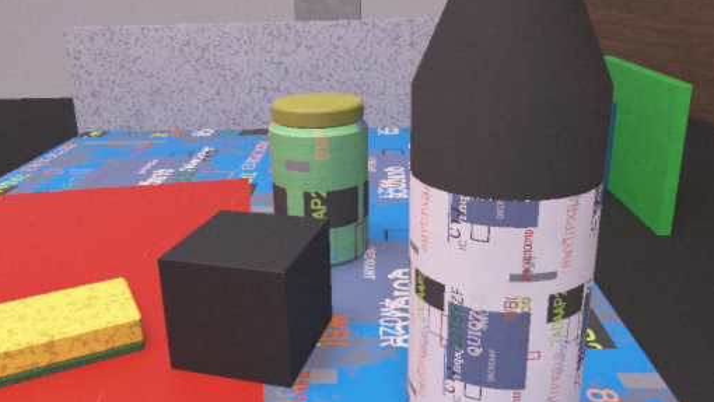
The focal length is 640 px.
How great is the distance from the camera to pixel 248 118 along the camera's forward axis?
0.997 metres

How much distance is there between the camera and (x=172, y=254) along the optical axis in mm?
372

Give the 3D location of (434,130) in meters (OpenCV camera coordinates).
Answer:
(0.029, -0.026, 0.237)

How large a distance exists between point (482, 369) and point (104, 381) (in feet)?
0.790

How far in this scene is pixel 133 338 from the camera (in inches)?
16.03

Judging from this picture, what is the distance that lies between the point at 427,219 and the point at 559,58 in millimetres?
76

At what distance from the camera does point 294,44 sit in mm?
957

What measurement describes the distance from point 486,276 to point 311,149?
26.7 cm

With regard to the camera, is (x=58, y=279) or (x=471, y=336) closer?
(x=471, y=336)

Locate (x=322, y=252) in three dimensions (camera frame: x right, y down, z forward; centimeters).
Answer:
(-2.2, 3.3, 41.4)

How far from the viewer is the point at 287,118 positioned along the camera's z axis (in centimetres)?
48.8

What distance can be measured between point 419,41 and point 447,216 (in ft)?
2.462

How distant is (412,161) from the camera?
259mm

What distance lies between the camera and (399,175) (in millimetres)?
760

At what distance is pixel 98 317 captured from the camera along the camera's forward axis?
0.404 meters
